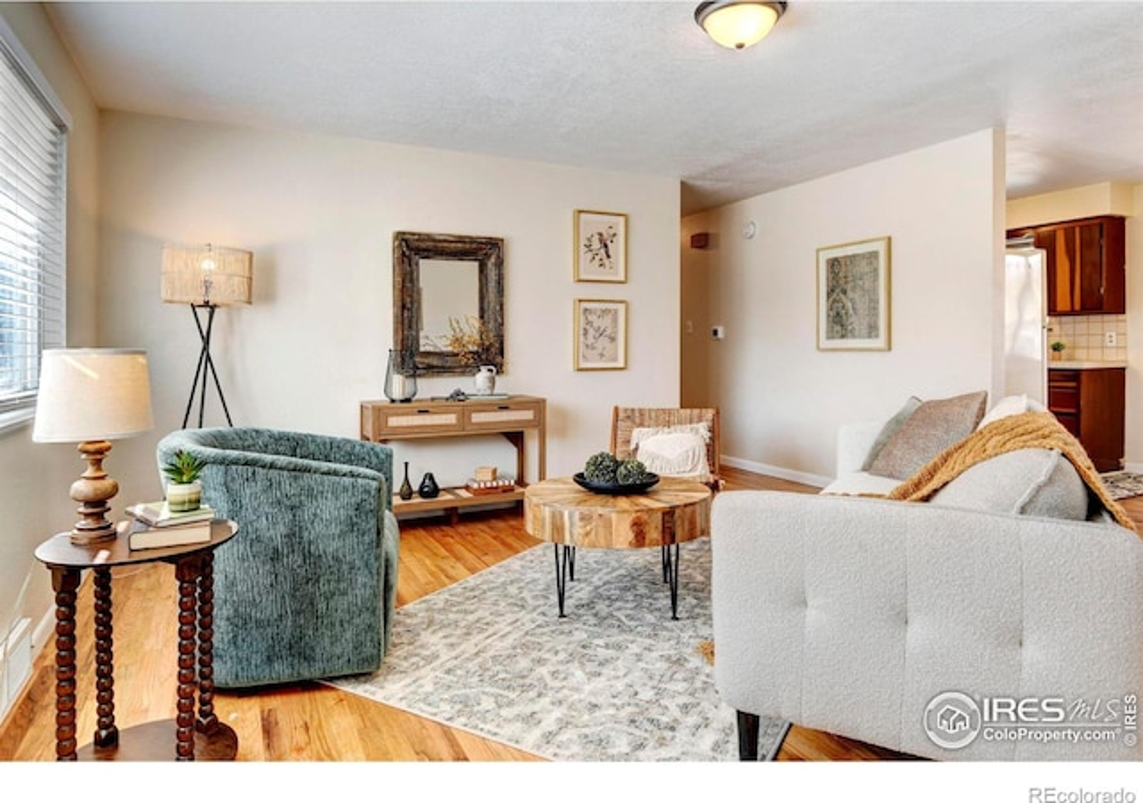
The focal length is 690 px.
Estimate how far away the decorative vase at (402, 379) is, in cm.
429.3
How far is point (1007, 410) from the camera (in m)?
2.483
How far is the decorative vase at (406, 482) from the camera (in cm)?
420.3
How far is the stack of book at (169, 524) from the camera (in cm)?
162.9
